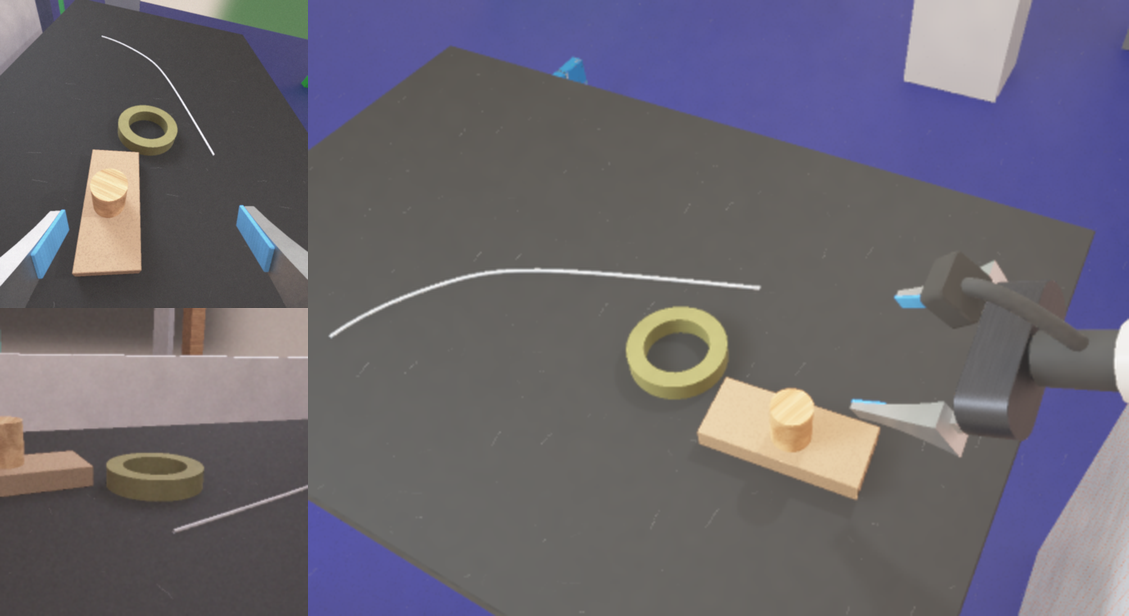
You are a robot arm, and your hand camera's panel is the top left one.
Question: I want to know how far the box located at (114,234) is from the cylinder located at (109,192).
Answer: Approximately 5.9 cm.

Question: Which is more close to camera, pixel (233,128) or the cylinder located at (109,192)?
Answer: The cylinder located at (109,192).

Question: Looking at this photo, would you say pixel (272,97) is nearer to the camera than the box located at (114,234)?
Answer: No.

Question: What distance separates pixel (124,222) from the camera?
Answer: Approximately 24.9 cm.

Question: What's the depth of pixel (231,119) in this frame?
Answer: Approximately 47.1 cm.

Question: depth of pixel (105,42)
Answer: Approximately 60.0 cm.

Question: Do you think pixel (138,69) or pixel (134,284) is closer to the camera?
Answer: Pixel (134,284).

